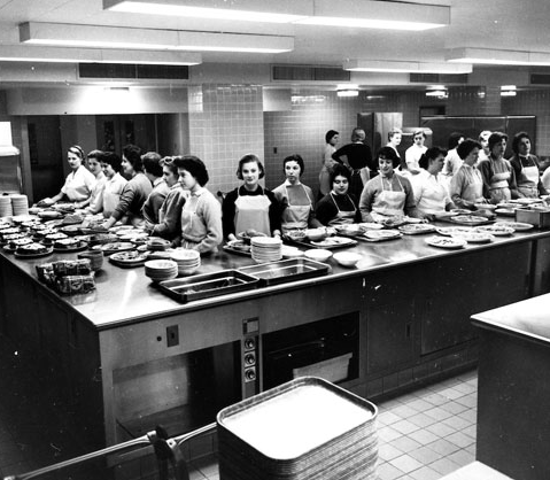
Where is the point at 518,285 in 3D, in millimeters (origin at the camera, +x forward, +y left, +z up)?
(5880, -2219, -413)

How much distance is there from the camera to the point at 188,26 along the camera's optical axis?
18.5ft

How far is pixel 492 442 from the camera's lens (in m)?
2.68

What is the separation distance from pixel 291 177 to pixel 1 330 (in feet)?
10.3

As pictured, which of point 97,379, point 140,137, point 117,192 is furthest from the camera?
point 140,137

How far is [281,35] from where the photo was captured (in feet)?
20.6

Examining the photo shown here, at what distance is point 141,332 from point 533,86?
10944 mm

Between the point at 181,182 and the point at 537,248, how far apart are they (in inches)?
132

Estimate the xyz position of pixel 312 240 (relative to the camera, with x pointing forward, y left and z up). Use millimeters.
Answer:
(5446, -318, -4)

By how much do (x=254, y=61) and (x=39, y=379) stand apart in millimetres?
5445

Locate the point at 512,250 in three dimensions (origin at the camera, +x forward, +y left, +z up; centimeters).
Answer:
(574, -212, -10)

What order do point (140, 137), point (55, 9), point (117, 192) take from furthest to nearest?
point (140, 137) > point (117, 192) > point (55, 9)

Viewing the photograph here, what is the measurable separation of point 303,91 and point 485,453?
1207cm

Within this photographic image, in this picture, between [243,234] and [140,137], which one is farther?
[140,137]

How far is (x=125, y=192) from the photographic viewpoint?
282 inches

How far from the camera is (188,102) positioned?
9.43m

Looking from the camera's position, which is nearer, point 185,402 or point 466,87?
point 185,402

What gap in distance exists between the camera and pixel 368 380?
4.81 meters

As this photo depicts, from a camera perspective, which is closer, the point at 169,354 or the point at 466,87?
the point at 169,354

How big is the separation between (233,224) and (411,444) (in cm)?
272

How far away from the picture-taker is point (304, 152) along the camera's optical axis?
1421cm

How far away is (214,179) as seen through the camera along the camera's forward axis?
9457 mm

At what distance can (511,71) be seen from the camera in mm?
11809
